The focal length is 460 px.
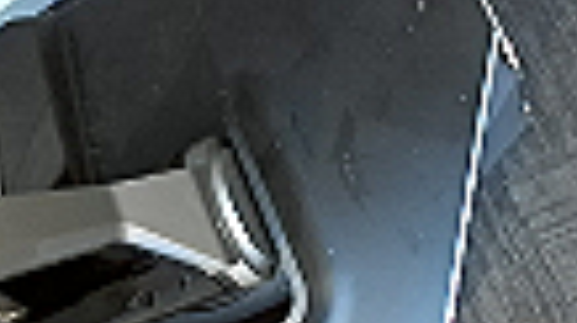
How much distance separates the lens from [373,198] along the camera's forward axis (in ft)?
1.299

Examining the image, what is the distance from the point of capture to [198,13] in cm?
50.3

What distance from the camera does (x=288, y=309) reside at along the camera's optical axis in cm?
41.2

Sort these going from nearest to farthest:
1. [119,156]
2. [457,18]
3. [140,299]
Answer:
[140,299] < [457,18] < [119,156]

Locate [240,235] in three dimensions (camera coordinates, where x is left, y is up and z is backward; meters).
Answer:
(0.035, -0.055, -0.342)

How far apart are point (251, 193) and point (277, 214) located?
0.031 metres

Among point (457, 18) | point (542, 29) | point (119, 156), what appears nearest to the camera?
point (457, 18)

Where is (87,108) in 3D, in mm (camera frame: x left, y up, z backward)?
(231, 61, -529)

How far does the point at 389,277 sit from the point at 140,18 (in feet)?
1.285

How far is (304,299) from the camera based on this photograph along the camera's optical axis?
0.389 metres

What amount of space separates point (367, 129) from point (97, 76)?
32.4cm

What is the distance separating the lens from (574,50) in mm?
638

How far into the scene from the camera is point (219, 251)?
1.055ft

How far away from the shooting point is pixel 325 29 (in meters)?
0.425

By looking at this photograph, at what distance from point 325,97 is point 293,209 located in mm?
104

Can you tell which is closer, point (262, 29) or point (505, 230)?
point (262, 29)

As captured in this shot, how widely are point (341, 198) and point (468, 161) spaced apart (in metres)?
0.109

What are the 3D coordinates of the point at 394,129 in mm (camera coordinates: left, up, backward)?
(-91, 27, -399)

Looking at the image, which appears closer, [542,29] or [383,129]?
[383,129]

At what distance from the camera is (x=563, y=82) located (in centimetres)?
64.1

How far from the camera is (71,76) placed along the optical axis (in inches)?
21.29

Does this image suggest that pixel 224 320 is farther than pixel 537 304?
No

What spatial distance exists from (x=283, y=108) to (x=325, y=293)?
170 millimetres
